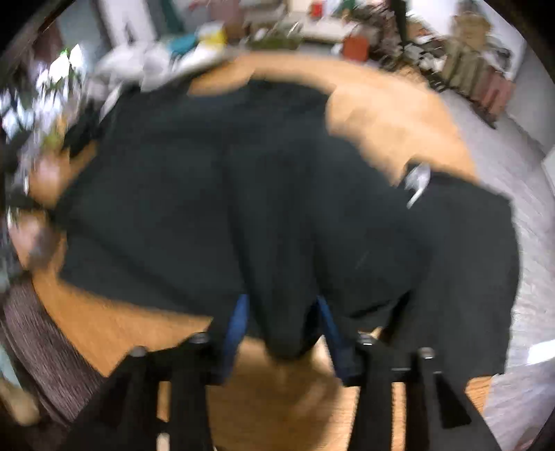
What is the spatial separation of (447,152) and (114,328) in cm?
38.7

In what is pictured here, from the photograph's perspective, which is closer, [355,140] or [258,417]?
[258,417]

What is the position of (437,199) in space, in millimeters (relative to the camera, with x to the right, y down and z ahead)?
(143, -37, 151)

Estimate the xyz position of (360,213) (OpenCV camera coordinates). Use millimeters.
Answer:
(56, -19, 138)

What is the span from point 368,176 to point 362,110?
0.127 metres

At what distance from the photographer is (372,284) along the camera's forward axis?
0.121 meters

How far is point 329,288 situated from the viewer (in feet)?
0.404

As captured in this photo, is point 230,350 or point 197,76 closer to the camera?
point 230,350

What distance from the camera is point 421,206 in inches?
5.76

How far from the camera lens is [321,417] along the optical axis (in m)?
0.096

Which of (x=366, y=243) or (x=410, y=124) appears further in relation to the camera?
(x=410, y=124)

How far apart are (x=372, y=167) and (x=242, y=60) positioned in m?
0.364

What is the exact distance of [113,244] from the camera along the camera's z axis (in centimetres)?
14.3

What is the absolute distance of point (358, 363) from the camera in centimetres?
6.6

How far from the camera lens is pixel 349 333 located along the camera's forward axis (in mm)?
79

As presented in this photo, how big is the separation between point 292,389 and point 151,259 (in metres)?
0.132

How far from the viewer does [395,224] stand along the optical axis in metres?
0.136
